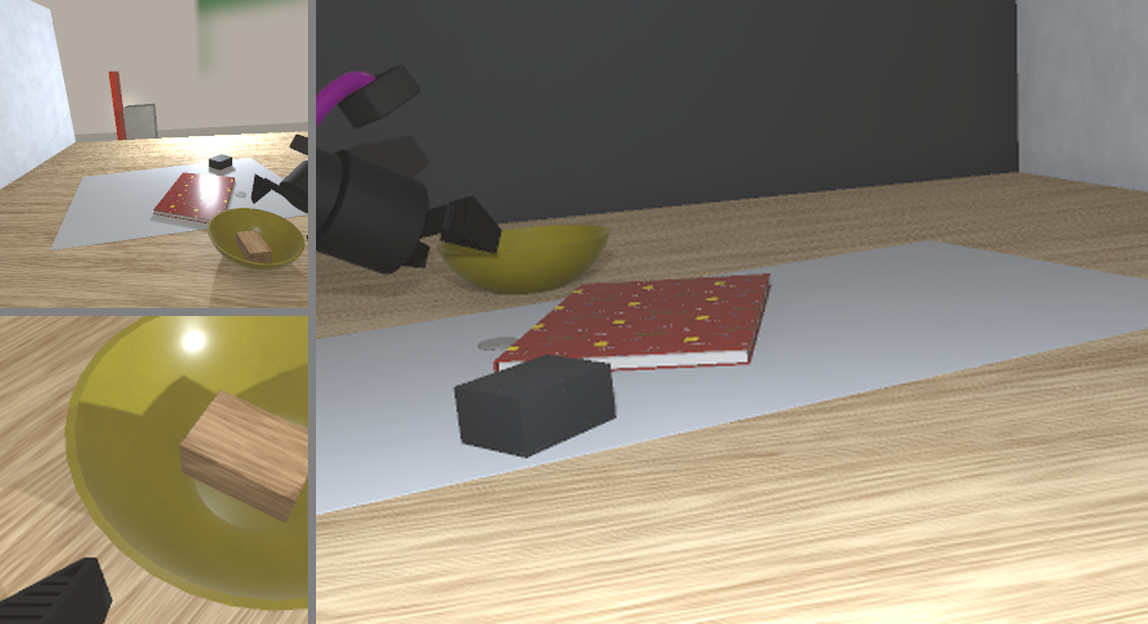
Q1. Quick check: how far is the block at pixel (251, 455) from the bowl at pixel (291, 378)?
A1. 5.8 centimeters

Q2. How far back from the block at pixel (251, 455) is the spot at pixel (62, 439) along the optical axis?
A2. 4.4 centimeters

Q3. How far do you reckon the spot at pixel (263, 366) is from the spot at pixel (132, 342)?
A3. 6.1 centimeters

